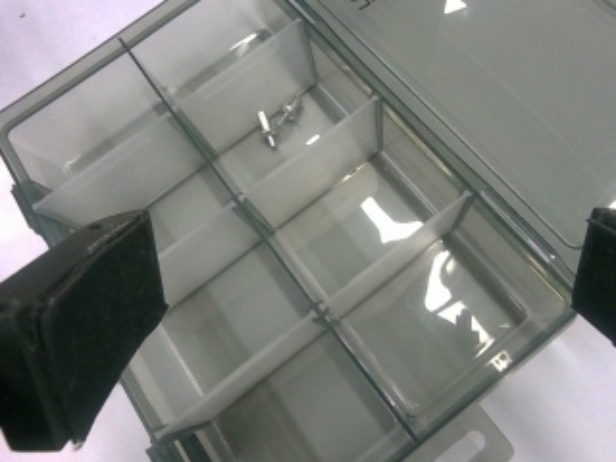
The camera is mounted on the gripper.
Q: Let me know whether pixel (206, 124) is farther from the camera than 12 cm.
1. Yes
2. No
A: 1.
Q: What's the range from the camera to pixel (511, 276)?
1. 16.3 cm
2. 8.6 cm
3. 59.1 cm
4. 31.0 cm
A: 1.
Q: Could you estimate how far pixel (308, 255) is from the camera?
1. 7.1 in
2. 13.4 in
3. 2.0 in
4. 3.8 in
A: 1.
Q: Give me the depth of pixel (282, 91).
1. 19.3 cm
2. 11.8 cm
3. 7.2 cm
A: 1.
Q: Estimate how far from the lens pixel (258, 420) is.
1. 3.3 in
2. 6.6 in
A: 2.
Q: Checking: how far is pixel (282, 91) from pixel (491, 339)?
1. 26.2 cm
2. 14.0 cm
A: 2.
